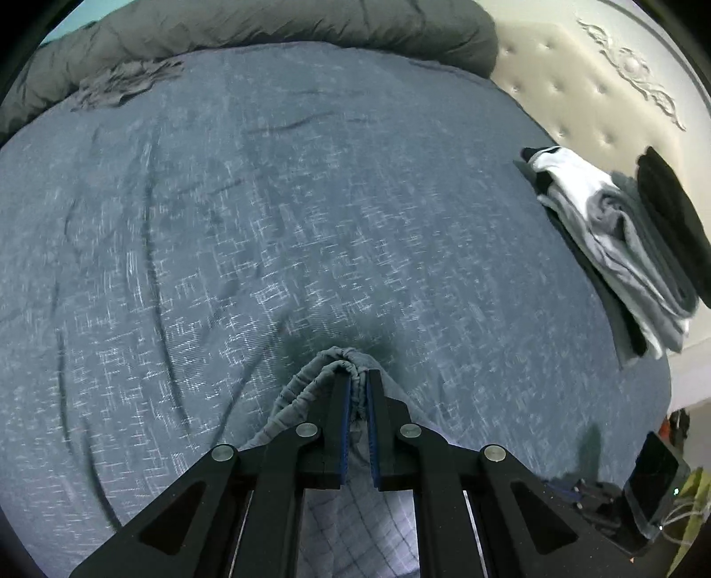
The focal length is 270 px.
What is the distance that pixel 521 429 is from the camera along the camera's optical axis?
0.682ft

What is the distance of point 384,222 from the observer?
0.244 metres

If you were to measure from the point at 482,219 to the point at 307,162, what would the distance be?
0.209 m

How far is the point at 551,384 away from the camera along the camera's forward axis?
234 mm

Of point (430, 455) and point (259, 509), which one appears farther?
point (430, 455)

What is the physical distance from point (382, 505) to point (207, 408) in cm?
12.6

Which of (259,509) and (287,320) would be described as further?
(287,320)

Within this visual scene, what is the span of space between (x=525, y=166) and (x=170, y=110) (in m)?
0.581

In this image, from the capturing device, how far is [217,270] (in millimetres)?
182

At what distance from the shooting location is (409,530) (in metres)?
0.143

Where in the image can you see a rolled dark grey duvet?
(266,26)

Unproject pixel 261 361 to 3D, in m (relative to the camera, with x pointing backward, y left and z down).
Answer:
(-0.170, 0.062, 0.037)

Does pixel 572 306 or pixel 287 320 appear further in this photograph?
pixel 572 306

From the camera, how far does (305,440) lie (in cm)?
7.2

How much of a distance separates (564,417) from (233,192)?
40.6cm

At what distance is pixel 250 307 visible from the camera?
0.593 ft

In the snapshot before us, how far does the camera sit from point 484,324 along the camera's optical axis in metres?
0.238

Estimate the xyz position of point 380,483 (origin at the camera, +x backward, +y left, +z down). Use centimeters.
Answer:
(-6.4, -0.6, 4.9)
